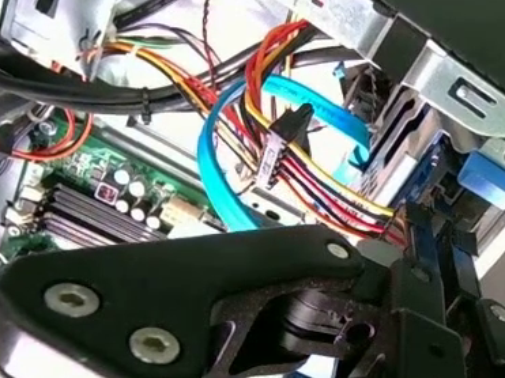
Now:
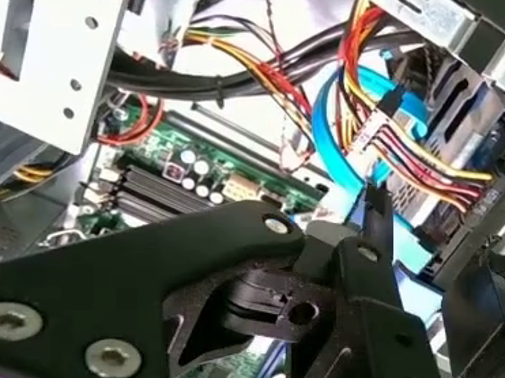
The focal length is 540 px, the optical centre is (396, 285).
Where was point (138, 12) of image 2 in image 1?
[51, 15]
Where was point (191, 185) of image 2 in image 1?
[125, 208]
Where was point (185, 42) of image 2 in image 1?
[107, 51]
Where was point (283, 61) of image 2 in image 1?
[216, 76]
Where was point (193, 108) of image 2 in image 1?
[130, 124]
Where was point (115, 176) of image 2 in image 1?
[38, 195]
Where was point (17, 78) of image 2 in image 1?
out of view
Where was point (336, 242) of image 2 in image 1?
moved
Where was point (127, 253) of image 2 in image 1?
on the gripper
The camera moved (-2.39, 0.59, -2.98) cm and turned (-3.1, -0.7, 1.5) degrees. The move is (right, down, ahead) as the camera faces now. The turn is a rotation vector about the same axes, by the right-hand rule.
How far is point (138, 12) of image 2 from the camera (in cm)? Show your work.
In image 1: (51, 15)
Lens distortion: too large to triangulate
Depth ≈ 24.2 cm
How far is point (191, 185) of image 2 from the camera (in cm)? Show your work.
In image 1: (125, 208)
Lens distortion: small
Without the rotation = (125, 208) rotated by (3.1, 0.7, -1.5) degrees = (129, 186)
Disparity in x = 129 - 191 = -62 px
Pixels from centre = 129 - 396 = -267 px
Depth = (focal length * move right - pixels from centre * move ahead) / disparity = (540 * (-2.39) - (-267) * (-2.98)) / (-62) = (-1290.6 - 795.66) / (-62) = -2086.26 / (-62) = 33.6 cm
